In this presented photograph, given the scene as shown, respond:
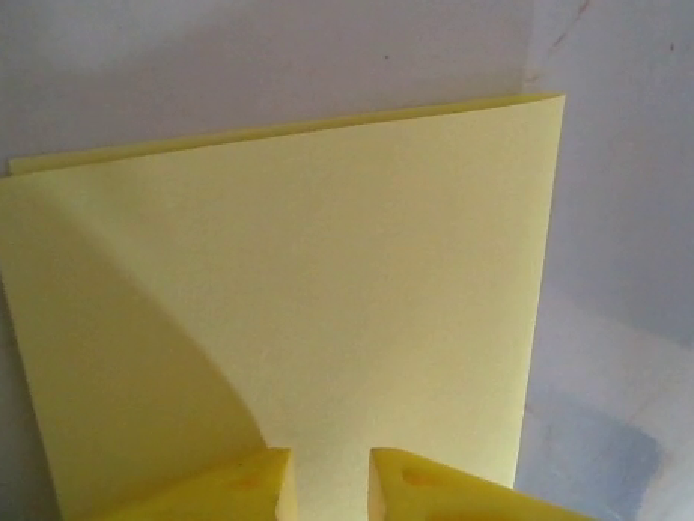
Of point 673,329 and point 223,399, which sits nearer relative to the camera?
point 223,399

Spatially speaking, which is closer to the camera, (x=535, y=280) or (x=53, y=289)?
(x=53, y=289)

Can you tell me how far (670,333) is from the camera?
0.697 ft

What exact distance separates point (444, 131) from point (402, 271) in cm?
2.5

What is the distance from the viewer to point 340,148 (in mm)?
85

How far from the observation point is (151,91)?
6.5 cm

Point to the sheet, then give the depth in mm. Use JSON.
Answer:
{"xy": [292, 289], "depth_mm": 88}

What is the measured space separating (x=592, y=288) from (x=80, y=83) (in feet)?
0.448

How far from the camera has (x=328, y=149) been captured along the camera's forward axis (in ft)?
0.276

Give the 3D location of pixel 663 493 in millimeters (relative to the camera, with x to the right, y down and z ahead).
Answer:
(148, 109, 282)

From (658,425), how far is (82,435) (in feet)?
0.765

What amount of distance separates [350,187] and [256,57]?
0.082ft

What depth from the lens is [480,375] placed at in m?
0.133

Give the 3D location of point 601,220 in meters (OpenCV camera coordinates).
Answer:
(0.063, -0.010, 0.148)

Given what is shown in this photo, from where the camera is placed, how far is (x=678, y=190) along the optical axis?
0.571 ft

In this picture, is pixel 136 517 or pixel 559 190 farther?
pixel 559 190

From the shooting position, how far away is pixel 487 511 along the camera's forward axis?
0.071 meters

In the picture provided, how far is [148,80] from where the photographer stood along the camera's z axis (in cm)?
6.4
